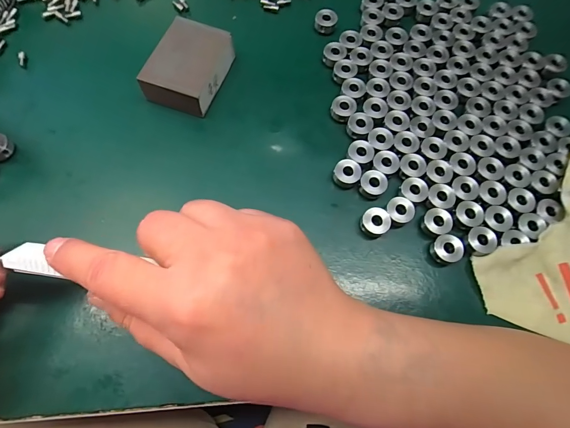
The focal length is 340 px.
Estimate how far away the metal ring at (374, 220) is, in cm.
24.1
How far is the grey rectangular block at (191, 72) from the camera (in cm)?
27.1
